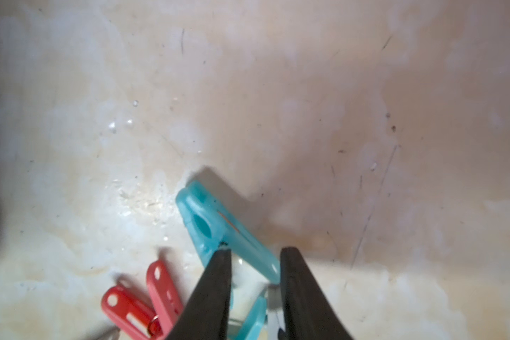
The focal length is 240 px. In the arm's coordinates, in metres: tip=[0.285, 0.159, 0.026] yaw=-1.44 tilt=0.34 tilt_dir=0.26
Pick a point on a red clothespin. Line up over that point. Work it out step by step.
Red clothespin: at (132, 314)
Where the gripper would land: (263, 253)
Error right in the picture ≈ -0.064 m
Error up in the picture ≈ -0.034 m
Picture right, in the arm's axes = (cos(yaw), sin(yaw)) = (cos(-1.44), sin(-1.44)) = (0.130, -0.991)
Picture up, in the arm's axes = (-sin(yaw), cos(yaw)) = (0.991, 0.130)
Move = error right × picture right + error up × picture up = -0.064 × (0.130, -0.991) + (-0.034) × (0.991, 0.130) = (-0.042, 0.059) m
Target = tip + move = (0.285, 0.159) + (-0.042, 0.059) = (0.243, 0.218) m
Distance to move = √((-0.042)² + 0.059²) = 0.072 m
Lined up to begin with (within 0.02 m)? 0.072 ≥ 0.02, so no
